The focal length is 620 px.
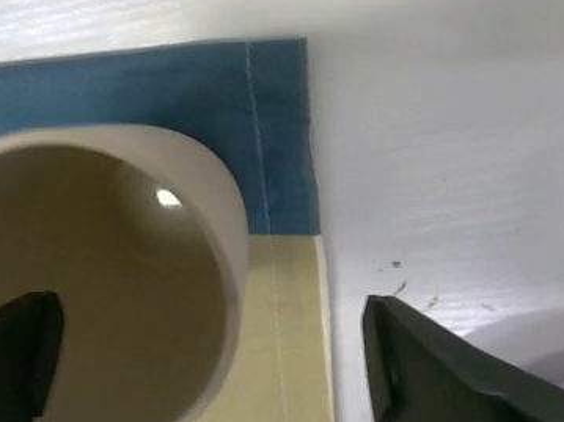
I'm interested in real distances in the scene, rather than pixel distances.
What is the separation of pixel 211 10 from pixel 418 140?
0.086 m

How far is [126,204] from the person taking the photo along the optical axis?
228mm

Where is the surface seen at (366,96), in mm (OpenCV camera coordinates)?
(29, -40, 221)

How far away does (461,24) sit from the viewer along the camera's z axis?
0.700 feet

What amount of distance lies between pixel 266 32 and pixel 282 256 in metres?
0.083

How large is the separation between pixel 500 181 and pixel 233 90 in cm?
10.1

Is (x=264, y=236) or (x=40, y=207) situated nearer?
(x=40, y=207)

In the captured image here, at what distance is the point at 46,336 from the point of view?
0.143 meters

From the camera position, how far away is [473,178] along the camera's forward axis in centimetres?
22.8

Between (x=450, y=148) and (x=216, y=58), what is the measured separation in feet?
0.292

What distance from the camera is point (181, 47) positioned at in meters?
0.217

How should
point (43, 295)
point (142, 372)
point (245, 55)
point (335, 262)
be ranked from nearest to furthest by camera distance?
1. point (43, 295)
2. point (142, 372)
3. point (245, 55)
4. point (335, 262)

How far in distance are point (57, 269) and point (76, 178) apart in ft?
0.103

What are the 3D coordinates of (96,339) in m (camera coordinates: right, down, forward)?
(-0.055, 0.038, 0.179)

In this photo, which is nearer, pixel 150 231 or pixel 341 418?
pixel 150 231

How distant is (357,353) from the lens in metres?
0.249

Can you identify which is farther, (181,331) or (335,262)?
(335,262)

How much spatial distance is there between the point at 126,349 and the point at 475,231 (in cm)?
13.3

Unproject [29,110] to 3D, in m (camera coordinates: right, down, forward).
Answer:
(-0.095, -0.038, 0.225)

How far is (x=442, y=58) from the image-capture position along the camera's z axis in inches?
8.53

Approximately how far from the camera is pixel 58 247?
0.191 metres

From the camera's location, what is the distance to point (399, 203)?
23.1 cm

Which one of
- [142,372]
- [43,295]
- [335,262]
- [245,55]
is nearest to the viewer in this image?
[43,295]
